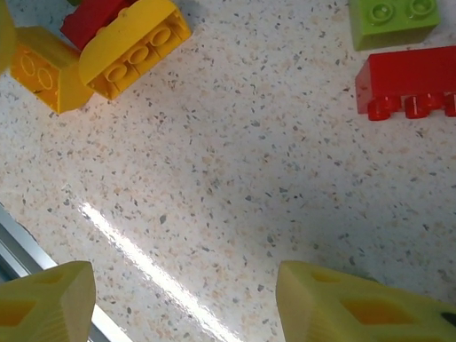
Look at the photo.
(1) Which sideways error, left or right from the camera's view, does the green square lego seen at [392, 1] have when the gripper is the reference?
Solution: right
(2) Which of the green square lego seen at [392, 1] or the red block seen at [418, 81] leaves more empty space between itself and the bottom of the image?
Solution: the green square lego
